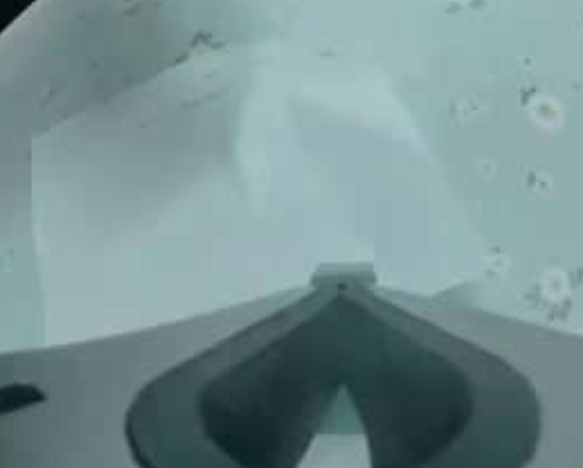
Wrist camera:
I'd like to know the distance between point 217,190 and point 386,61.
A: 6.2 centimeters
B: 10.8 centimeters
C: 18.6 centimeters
B

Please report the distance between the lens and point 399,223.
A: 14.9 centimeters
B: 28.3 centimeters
A

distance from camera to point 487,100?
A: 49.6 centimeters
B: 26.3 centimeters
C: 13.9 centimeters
C

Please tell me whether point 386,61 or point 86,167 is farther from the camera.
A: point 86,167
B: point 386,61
A

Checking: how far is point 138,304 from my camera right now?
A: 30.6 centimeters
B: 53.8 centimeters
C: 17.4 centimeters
C

